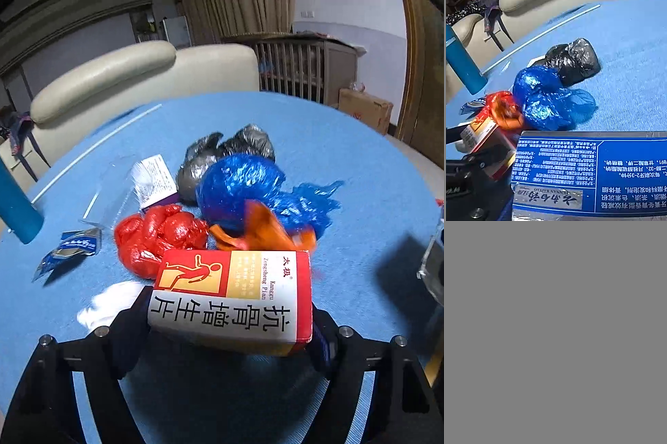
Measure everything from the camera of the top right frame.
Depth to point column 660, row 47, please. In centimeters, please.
About 27.0 centimeters.
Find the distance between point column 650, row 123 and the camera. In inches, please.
About 7.0 inches.
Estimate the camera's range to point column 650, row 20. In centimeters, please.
About 37.1 centimeters.
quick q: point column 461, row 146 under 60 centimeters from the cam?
Yes.
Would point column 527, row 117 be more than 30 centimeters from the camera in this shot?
No.
